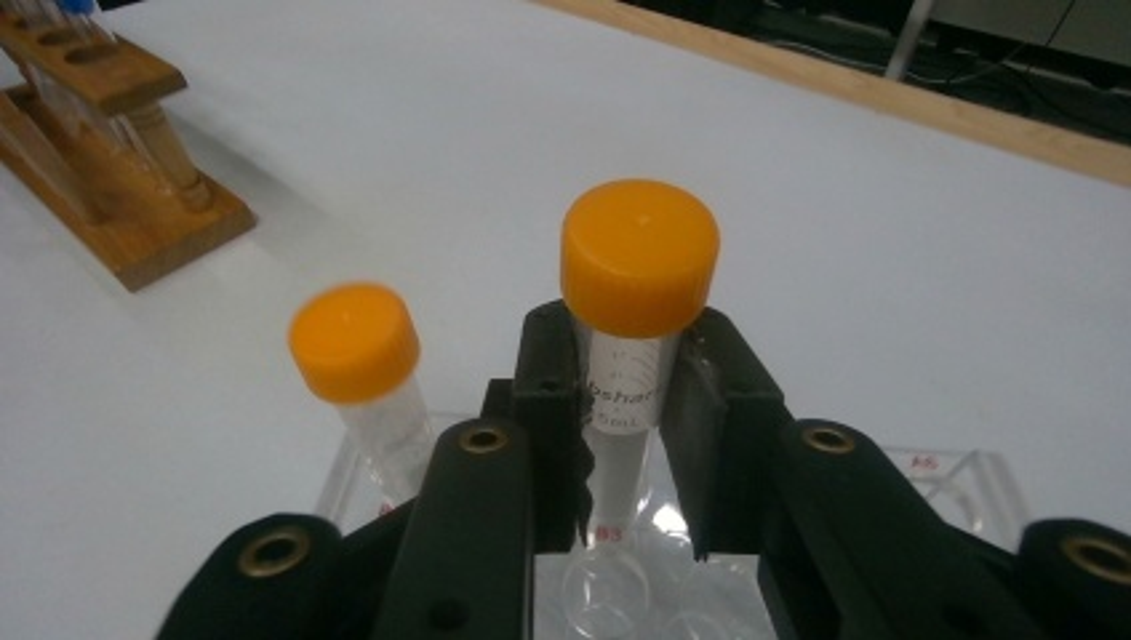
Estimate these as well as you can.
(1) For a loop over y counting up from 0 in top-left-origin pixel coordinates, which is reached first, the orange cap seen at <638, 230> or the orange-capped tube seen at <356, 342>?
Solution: the orange cap
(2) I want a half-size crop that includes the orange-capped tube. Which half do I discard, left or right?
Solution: right
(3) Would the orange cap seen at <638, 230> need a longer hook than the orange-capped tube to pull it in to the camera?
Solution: no
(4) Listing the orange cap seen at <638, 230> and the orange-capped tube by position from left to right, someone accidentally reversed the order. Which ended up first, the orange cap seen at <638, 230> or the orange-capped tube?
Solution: the orange cap
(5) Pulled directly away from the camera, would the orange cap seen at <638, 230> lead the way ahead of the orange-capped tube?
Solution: no
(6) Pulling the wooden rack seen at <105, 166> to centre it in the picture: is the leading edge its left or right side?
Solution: right
